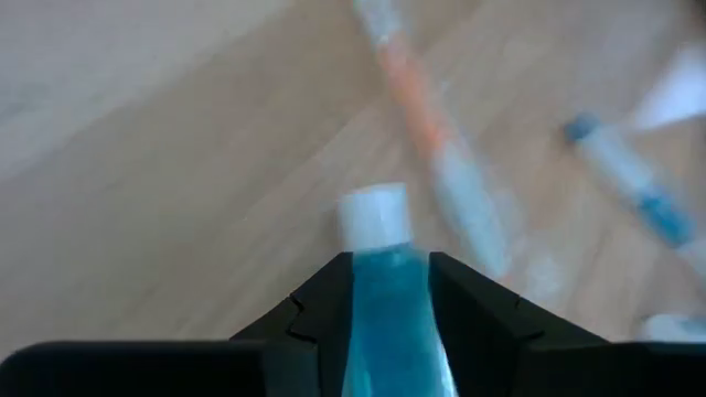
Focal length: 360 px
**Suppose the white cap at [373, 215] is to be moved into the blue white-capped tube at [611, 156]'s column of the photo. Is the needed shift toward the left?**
no

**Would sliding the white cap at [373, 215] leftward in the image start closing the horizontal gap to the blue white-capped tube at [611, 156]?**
no

